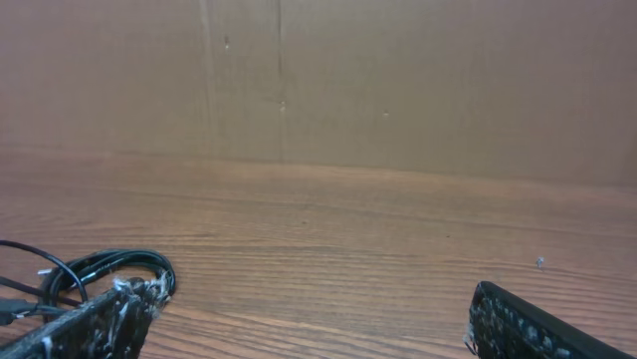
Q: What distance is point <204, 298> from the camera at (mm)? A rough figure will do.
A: 332 millimetres.
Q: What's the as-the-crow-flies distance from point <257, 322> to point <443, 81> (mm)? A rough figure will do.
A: 473 millimetres.
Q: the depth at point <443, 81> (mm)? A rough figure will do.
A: 547 millimetres.
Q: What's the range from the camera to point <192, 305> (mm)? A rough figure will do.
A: 323 millimetres.
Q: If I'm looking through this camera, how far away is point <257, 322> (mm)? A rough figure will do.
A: 305 millimetres.
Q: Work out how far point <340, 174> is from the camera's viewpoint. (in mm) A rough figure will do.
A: 604 millimetres.
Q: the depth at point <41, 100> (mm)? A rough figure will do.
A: 677 millimetres.
